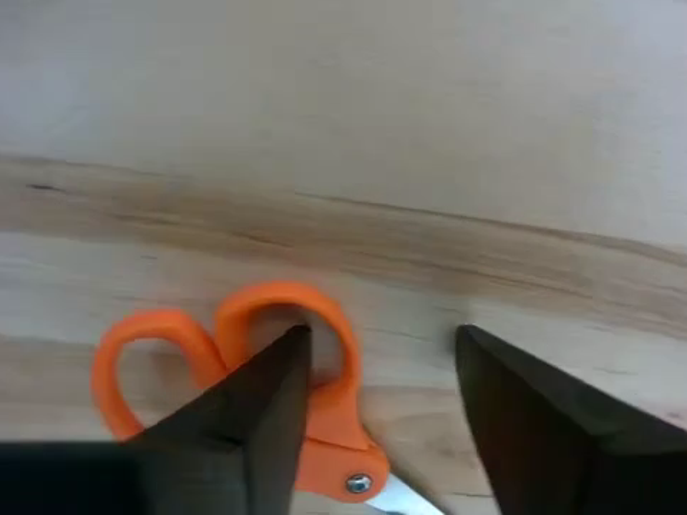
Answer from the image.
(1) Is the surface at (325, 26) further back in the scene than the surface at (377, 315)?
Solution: No
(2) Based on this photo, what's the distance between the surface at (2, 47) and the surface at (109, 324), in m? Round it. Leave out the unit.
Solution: 0.06
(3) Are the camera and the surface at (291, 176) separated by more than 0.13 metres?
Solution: No
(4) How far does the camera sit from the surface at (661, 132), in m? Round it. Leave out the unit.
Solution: 0.09
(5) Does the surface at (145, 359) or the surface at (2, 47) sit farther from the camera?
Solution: surface at (145, 359)
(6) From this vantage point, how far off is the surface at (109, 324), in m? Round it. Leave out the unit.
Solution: 0.11
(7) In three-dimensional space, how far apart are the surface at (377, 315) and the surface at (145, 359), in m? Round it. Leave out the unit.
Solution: 0.06
